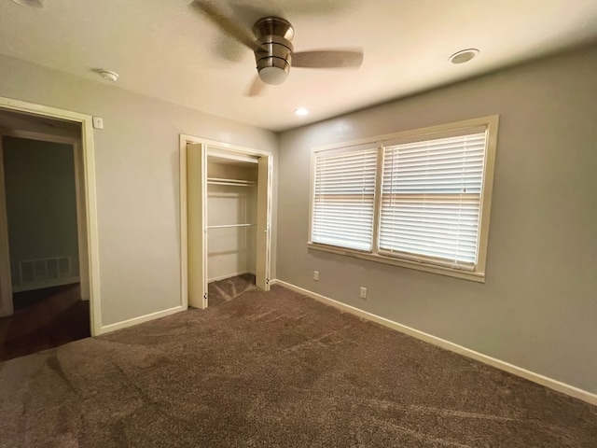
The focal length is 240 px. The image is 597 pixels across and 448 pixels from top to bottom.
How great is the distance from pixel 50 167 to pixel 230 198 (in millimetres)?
2806

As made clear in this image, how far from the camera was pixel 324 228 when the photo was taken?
3.31 m

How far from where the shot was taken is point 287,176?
12.2ft

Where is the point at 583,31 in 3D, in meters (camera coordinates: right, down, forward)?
(1.74, -1.17, 1.46)

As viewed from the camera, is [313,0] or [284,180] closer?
[313,0]

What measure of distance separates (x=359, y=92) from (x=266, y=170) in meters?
1.62

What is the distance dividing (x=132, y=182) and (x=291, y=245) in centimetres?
217

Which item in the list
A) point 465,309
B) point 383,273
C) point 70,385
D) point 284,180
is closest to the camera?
point 70,385

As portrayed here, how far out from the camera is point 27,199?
3.61m

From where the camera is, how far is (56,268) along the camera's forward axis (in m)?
3.84

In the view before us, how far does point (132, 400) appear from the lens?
1607 millimetres

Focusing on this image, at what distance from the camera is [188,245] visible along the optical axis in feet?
9.82

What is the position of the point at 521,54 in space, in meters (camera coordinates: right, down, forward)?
(1.59, -1.21, 1.71)

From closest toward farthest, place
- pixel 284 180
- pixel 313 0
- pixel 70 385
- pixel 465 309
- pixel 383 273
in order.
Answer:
pixel 313 0
pixel 70 385
pixel 465 309
pixel 383 273
pixel 284 180

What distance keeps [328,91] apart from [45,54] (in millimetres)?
2274

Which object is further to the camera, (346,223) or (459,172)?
(346,223)

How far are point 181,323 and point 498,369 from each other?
9.95ft

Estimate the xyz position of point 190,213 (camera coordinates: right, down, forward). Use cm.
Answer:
(-132, -13, 294)

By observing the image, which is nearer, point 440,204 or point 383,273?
point 440,204

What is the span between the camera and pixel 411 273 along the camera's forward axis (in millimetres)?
2484

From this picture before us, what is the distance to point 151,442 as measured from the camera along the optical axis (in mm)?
1327

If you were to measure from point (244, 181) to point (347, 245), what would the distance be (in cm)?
198

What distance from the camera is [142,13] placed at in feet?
4.56
